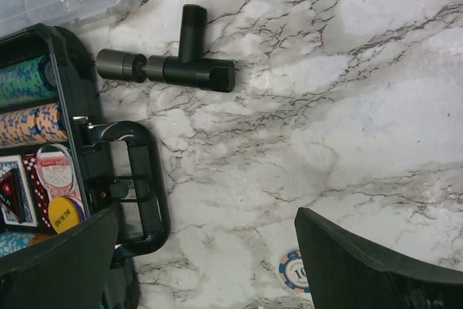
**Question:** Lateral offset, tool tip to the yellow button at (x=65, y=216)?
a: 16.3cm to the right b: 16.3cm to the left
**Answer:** b

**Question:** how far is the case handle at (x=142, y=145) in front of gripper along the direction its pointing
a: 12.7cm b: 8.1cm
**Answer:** a

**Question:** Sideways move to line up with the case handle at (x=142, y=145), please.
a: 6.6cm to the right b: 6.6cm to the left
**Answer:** b

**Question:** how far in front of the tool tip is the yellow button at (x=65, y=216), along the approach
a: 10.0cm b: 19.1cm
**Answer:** a

